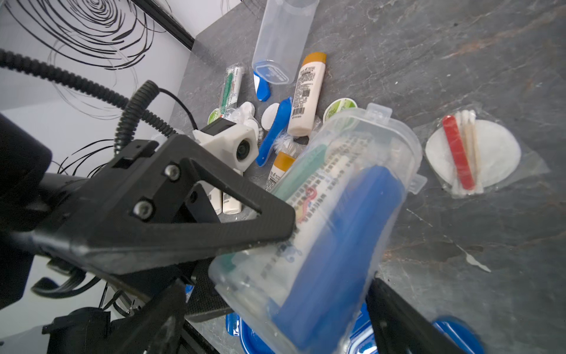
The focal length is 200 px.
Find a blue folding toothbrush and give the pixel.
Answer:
[342, 245]

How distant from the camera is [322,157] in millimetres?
117

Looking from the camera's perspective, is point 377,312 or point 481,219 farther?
point 481,219

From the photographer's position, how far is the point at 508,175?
0.159 meters

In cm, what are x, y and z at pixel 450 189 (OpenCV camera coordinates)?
(15.7, 1.1, 17.8)

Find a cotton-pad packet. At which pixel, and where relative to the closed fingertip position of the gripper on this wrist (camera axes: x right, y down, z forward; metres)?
[472, 153], offset (0.167, -0.069, 0.075)

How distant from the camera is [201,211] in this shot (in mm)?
144

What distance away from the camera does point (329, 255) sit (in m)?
0.084

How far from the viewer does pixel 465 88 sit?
19.1cm

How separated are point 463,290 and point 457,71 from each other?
0.625ft

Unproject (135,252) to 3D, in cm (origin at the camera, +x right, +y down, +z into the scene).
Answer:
(-5.2, 2.6, 7.2)

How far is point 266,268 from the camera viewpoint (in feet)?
0.266

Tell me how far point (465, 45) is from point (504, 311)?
0.224 metres

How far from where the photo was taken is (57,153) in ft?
1.626

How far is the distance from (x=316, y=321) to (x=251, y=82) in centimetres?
41.4

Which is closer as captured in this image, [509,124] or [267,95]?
[509,124]

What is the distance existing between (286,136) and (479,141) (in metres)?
0.204

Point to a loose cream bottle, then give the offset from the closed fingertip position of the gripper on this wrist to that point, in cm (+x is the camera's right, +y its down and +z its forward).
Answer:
[306,95], offset (3.9, -15.5, 17.9)

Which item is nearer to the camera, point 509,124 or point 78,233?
point 78,233

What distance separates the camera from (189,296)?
145 mm
